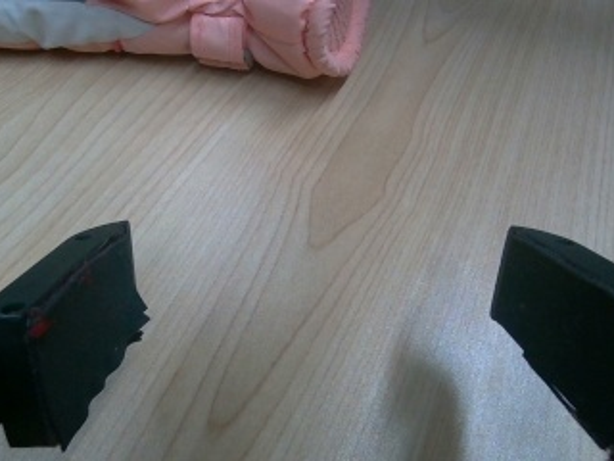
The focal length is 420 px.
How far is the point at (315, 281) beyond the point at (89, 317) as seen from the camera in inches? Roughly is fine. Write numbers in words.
Two inches.
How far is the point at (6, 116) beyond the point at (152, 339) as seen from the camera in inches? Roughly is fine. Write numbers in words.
Two inches.
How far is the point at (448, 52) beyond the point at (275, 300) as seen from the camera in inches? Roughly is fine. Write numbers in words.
Three inches.
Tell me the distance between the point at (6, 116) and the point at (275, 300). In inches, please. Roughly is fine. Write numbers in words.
Five inches.
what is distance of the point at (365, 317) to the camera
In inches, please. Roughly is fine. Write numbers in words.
Five inches.
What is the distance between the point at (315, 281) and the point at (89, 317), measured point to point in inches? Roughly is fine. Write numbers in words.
Three inches.
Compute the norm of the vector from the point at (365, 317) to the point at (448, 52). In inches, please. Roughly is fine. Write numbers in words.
Five inches.
